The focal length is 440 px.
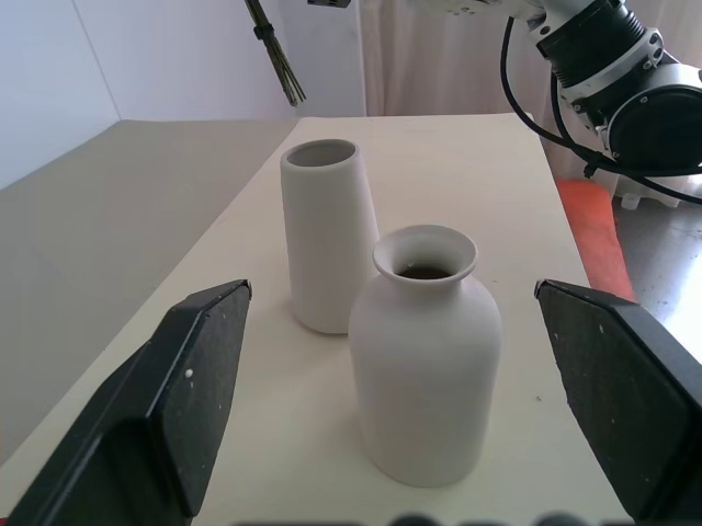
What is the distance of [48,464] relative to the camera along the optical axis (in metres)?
0.053

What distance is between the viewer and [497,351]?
21.1 centimetres

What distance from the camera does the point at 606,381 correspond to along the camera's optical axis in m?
0.076

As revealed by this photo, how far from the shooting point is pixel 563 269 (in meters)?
0.370

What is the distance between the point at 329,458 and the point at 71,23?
867 millimetres

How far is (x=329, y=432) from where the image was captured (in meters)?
0.274

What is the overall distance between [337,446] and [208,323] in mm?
216

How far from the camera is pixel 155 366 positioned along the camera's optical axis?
6.4cm

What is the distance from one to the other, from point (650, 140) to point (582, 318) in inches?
10.99

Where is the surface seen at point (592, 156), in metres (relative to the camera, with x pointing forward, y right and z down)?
(0.330, 0.187, -0.086)

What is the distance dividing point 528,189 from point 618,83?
21.0 centimetres

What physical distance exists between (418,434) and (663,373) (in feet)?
0.558

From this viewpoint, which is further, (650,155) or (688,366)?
(650,155)

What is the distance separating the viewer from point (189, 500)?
6.7cm

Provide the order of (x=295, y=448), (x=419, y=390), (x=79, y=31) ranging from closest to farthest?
(x=419, y=390) < (x=295, y=448) < (x=79, y=31)

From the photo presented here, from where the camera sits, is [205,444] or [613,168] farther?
[613,168]

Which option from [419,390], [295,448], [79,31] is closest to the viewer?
[419,390]

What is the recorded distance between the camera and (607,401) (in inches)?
2.99

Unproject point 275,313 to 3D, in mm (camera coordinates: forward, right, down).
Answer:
(365, -64, 40)

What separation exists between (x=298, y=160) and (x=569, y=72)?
0.667 ft

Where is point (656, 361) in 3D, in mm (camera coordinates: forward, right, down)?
(64, 46, 14)

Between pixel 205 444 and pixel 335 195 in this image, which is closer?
pixel 205 444

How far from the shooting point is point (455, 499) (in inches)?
9.25
